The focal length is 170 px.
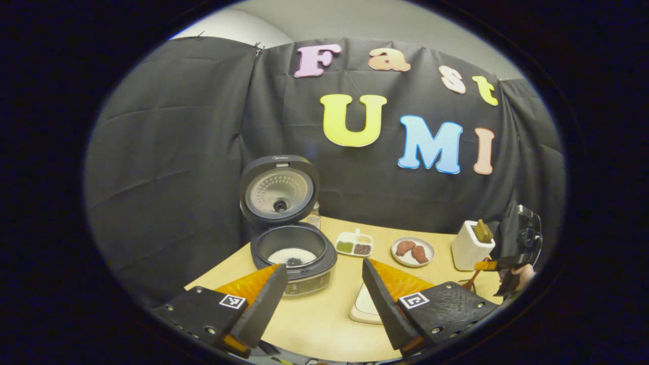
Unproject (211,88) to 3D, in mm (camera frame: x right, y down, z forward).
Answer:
(-710, -694, 625)

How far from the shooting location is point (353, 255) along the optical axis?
2.086ft

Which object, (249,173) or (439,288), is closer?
(439,288)

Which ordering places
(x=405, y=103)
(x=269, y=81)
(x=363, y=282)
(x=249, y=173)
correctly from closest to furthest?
(x=249, y=173) < (x=363, y=282) < (x=405, y=103) < (x=269, y=81)

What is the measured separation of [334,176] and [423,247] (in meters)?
0.65

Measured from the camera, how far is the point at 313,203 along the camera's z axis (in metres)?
0.57

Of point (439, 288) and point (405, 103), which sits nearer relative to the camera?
point (439, 288)

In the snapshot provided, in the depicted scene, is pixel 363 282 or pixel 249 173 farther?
pixel 363 282

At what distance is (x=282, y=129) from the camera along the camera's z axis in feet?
3.00

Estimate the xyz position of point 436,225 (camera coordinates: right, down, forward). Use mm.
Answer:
(715, 283, 848)

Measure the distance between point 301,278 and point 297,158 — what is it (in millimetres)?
363

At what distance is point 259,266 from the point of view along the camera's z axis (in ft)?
1.18

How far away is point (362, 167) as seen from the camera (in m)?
0.86

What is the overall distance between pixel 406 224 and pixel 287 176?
0.81 metres

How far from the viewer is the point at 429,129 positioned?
2.298ft

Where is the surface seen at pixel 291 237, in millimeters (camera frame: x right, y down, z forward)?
(-126, 210, 559)

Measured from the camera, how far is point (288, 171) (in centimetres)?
45.3

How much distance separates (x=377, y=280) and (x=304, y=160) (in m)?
0.40

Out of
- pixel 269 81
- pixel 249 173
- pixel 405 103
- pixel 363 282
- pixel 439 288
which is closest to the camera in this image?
pixel 439 288

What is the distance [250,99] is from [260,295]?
1.18 meters

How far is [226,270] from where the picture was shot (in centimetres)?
46.3

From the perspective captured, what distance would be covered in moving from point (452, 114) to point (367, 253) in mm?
971

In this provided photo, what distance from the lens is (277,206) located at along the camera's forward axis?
0.52m
